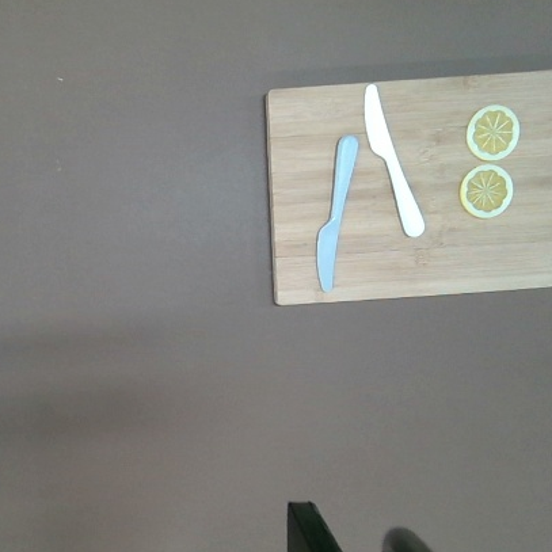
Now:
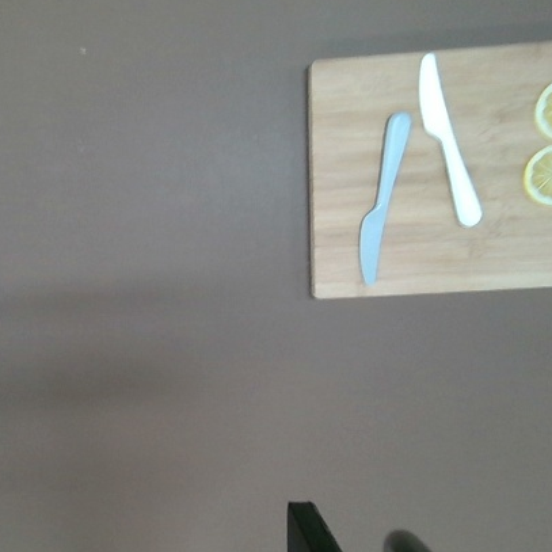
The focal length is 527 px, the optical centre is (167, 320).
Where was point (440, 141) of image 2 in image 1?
[385, 161]
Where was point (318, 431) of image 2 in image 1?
[284, 431]
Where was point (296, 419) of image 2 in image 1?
[263, 420]
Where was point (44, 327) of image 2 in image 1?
[23, 336]
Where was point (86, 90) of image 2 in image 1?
[63, 115]
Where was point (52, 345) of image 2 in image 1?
[31, 353]
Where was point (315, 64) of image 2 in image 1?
[271, 92]
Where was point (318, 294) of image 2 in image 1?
[280, 301]
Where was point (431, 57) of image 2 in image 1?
[374, 87]
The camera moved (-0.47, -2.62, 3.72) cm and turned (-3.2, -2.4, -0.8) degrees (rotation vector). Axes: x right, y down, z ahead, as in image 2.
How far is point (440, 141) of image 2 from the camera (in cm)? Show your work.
In image 1: (385, 161)
Lens distortion: small
Corrected for the turn = (385, 161) rotated by (3.2, 2.4, 0.8) degrees = (418, 128)
Shift in x = 418 - 440 = -22 px
Pixels from centre = 418 - 167 = 251 px
Depth = (focal length * move right - pixels from centre * move ahead) / shift = (527 * (-0.47) - 251 * 3.72) / (-22) = (-247.69 - 933.72) / (-22) = -1181.41 / (-22) = 53.7 cm
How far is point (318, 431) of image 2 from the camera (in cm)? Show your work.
In image 1: (284, 431)
Lens distortion: small
Corrected for the turn = (284, 431) rotated by (3.2, 2.4, 0.8) degrees = (305, 403)
Shift in y = 403 - 431 = -28 px
Pixels from centre = 403 - 320 = 83 px
Depth = (focal length * move down - pixels from centre * move ahead) / shift = (527 * (-2.62) - 83 * 3.72) / (-28) = (-1380.74 - 308.76) / (-28) = -1689.5 / (-28) = 60.3 cm
